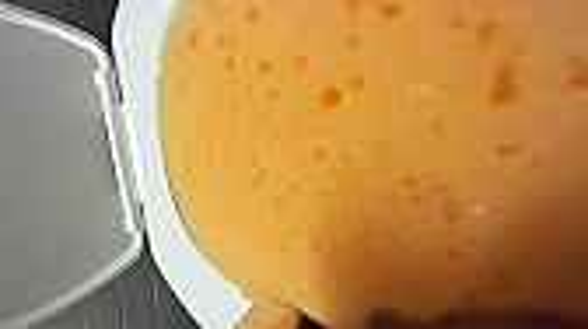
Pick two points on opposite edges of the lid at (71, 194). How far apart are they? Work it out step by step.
True span ≈ 32.3 cm
Edges: (71, 29), (71, 302)
Span in the image = 302 - 29 = 273 px
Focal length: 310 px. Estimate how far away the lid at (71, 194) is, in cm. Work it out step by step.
Depth = focal length × true span / span in the image = 310 × 32.3 / 273 = 36.7 cm
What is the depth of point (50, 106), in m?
0.358
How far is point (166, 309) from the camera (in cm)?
80.1
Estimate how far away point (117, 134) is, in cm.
36.1
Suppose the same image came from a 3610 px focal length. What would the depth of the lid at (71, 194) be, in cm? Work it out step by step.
Depth = focal length × true span / span in the image = 3610 × 32.3 / 273 = 427.1 cm
